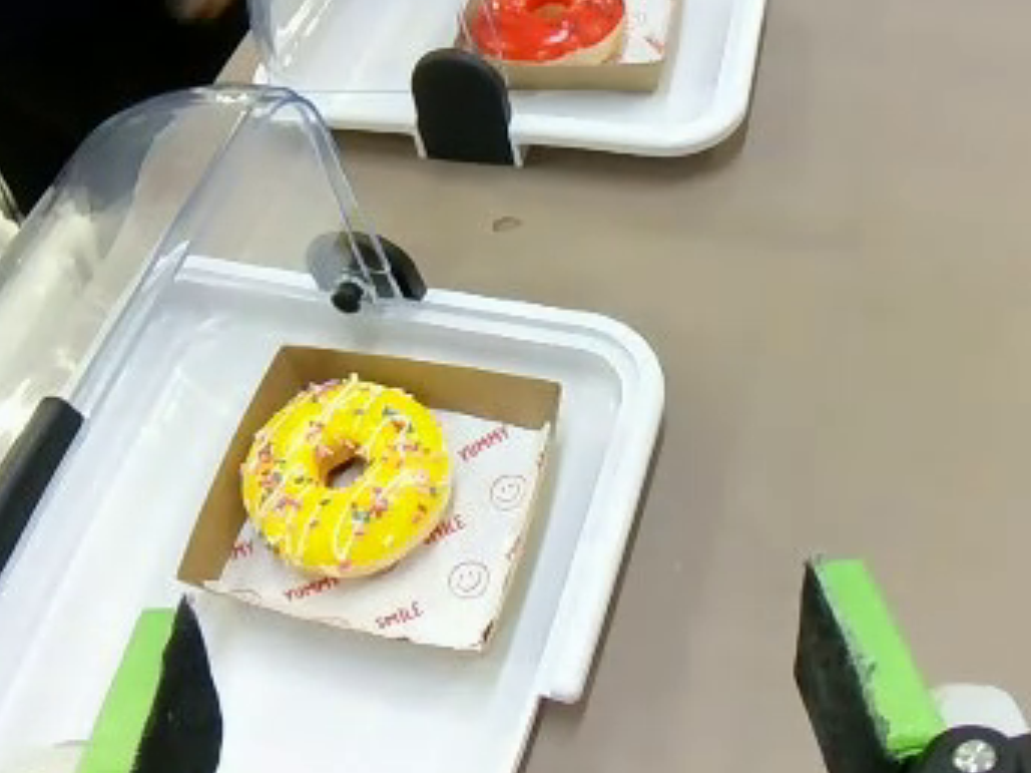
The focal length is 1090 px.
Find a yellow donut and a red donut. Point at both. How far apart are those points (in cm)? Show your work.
Yellow donut: at (341, 530), depth ~ 45.0 cm
Red donut: at (554, 16), depth ~ 64.9 cm
Difference across the image ~ 28.5 cm
Depth difference = 64.9 - 45.0 = 19.9 cm
Total distance = sqrt(difference across the image**2 + depth difference**2) = sqrt(28.5**2 + 19.9**2) = 34.8 cm
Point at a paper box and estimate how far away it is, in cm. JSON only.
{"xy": [440, 597], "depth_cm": 45.1}
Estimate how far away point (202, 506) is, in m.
0.47
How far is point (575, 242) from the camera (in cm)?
57.4
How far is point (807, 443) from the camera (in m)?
0.48
